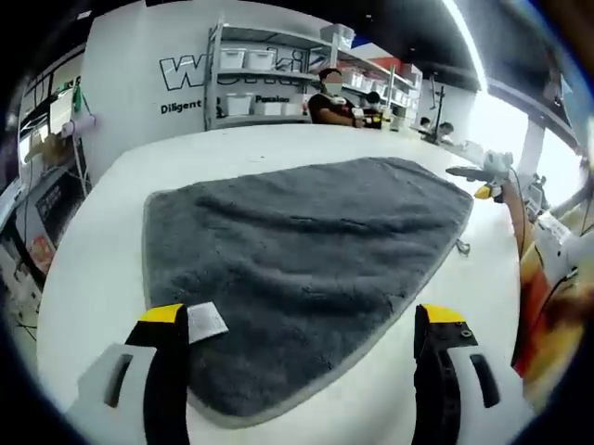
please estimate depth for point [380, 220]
Relative to the camera, point [380, 220] sits at a depth of 246mm.

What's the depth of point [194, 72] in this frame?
From the lens, point [194, 72] is about 1621mm away.

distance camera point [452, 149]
Seen from the camera, point [452, 149] lies at a depth of 2404mm.

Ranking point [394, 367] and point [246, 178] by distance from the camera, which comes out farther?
Between point [394, 367] and point [246, 178], the more distant from the lens is point [246, 178].

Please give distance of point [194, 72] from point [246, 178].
Measured in 3D, the distance from point [194, 72] to point [246, 178] is 2495mm.

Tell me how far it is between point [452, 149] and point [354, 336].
The distance from point [452, 149] to point [354, 336] is 3629mm.

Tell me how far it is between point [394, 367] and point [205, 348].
Point [205, 348] lies at a distance from point [394, 367] of about 139mm.

